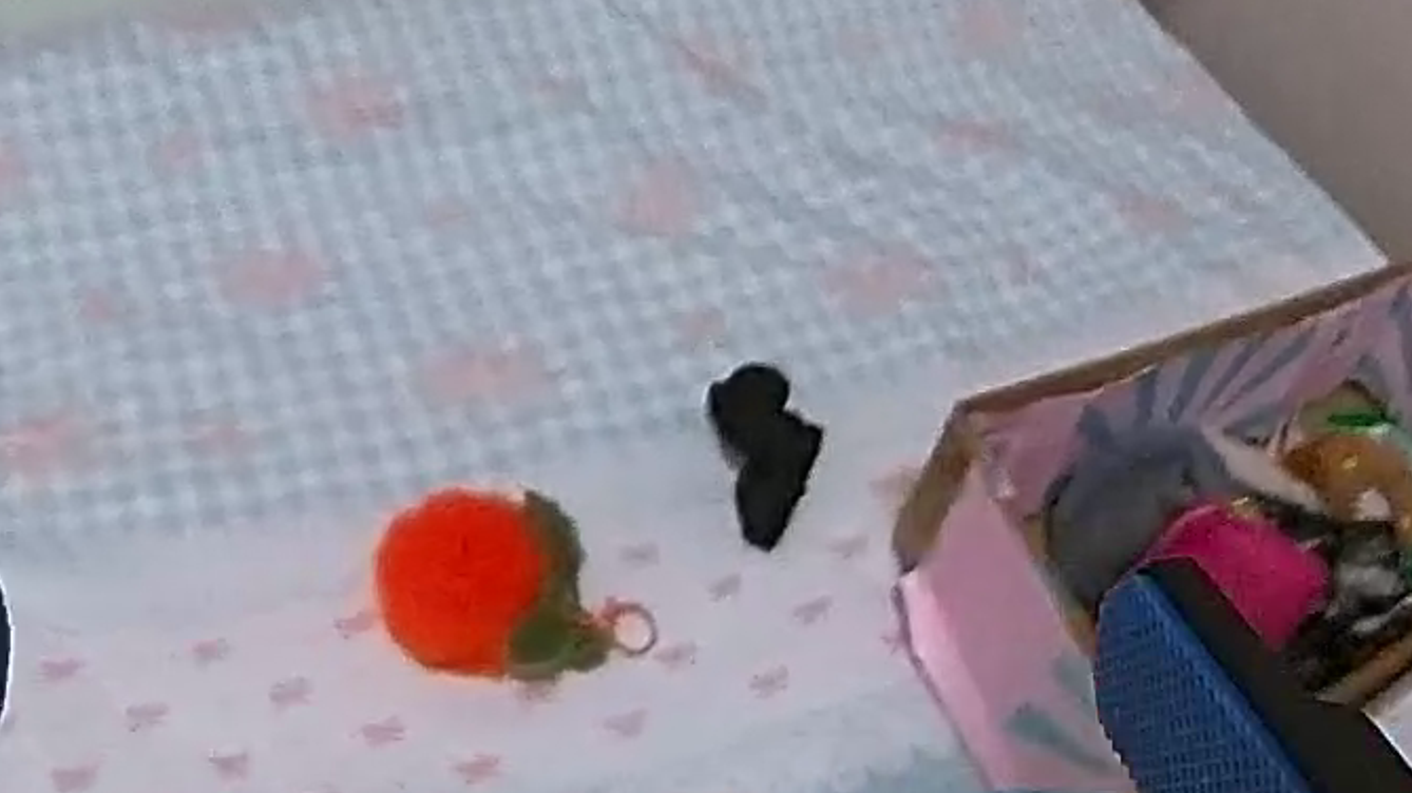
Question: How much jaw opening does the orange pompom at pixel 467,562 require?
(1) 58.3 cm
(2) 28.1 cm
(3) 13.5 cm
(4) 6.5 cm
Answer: 4

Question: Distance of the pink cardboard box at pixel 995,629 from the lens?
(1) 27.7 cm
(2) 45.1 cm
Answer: 2

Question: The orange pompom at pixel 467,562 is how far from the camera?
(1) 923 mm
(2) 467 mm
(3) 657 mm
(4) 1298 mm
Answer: 2

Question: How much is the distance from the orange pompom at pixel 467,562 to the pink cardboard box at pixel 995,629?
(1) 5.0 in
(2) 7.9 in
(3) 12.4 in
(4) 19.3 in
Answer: 2

